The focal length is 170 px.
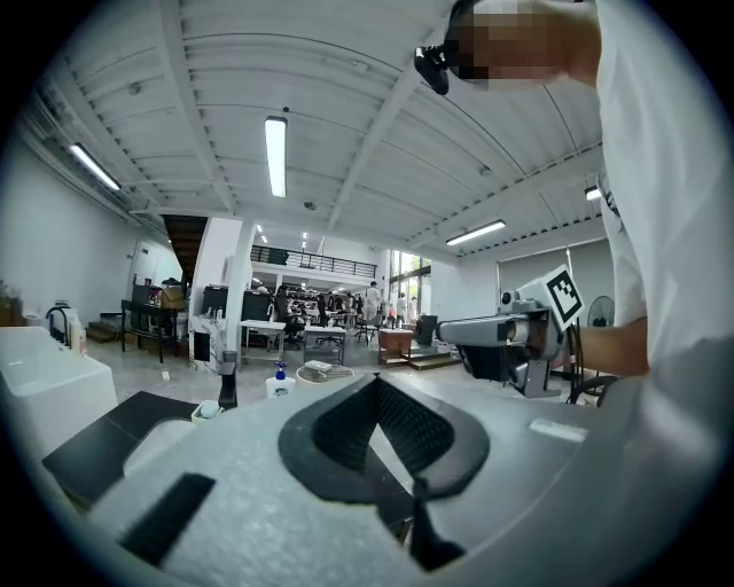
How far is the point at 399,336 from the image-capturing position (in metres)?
3.603

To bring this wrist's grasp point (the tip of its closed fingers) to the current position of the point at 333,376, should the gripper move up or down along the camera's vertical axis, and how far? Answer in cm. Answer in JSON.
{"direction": "down", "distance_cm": 87.2}

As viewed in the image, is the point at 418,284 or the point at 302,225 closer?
the point at 302,225

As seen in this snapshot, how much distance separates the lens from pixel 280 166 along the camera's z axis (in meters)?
1.517

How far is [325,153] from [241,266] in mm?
2304

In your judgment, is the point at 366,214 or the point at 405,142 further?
the point at 366,214

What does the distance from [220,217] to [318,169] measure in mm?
2309

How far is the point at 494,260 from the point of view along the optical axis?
3816mm

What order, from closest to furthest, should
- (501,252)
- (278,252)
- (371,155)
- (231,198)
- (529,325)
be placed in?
(529,325), (371,155), (231,198), (501,252), (278,252)

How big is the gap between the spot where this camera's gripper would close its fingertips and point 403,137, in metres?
2.132

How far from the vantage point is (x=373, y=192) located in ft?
7.855

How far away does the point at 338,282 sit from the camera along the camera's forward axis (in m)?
4.619

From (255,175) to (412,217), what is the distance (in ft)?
8.853

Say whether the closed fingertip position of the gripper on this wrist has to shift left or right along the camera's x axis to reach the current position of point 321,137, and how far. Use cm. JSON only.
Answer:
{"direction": "left", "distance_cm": 52.7}

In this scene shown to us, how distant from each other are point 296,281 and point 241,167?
10.704 ft

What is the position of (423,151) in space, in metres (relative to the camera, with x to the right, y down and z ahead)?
(0.595, -1.561, 1.567)

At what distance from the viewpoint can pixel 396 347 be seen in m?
3.576

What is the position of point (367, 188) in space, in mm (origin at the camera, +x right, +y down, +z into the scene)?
(-38, -1536, 2338)

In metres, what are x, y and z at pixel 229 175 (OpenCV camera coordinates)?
(-2.122, -1.765, 1.896)

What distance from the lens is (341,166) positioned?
6.270 ft

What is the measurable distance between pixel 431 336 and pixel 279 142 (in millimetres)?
5223

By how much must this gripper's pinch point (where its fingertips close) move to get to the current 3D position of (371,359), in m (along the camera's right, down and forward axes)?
(0.011, 1.396, 3.462)

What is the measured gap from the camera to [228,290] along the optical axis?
2.498m

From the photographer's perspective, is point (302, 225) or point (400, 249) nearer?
point (302, 225)

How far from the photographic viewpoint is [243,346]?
265.3 centimetres

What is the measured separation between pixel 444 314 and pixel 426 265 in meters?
1.604

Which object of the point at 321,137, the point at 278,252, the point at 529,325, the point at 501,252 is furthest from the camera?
the point at 278,252
